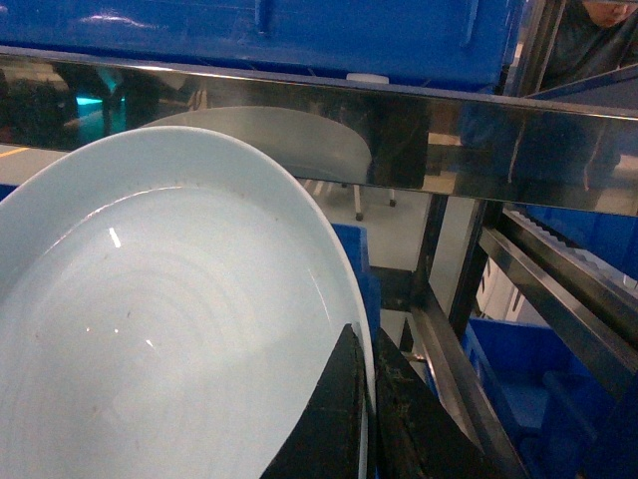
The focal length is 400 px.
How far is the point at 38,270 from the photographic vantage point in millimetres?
146

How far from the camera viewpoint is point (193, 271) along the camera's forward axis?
5.14 inches

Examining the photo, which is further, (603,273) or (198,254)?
(603,273)

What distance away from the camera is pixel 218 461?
4.19 inches

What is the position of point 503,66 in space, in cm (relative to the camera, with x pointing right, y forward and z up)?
(9.8, 21.6, 9.9)

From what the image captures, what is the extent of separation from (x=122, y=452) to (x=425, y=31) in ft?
0.715

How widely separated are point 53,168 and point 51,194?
1.0cm

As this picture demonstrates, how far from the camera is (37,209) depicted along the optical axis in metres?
0.142

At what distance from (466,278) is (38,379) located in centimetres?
92.3

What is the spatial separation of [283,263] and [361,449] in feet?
0.180

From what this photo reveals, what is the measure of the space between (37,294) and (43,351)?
0.022 metres

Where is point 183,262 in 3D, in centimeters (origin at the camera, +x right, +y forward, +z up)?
(-4.7, 13.3, -0.5)

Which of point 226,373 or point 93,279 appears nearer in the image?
point 226,373

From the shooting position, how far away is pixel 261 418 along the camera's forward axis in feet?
0.351

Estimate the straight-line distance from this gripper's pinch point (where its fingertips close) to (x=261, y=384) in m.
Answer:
0.032

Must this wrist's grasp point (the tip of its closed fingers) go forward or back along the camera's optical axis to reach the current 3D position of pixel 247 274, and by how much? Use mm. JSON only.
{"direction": "forward", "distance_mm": 22}

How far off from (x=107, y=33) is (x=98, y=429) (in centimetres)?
21.6

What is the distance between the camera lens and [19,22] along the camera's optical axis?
231 millimetres

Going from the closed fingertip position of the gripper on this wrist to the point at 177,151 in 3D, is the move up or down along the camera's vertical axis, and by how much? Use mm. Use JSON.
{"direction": "up", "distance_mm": 55}

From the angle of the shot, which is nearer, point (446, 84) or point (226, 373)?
point (226, 373)

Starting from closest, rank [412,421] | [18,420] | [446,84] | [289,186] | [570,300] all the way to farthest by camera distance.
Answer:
[412,421], [289,186], [18,420], [446,84], [570,300]

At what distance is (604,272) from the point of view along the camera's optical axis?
0.576m

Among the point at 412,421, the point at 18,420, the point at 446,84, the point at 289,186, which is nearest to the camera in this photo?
the point at 412,421

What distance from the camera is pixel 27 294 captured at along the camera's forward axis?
0.471 feet

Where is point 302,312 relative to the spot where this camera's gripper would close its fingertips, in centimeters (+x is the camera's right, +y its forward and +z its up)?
(-1.5, 1.0, 0.5)

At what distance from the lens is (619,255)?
0.685 m

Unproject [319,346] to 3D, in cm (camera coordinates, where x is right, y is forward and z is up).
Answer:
(-0.1, 10.4, -2.6)
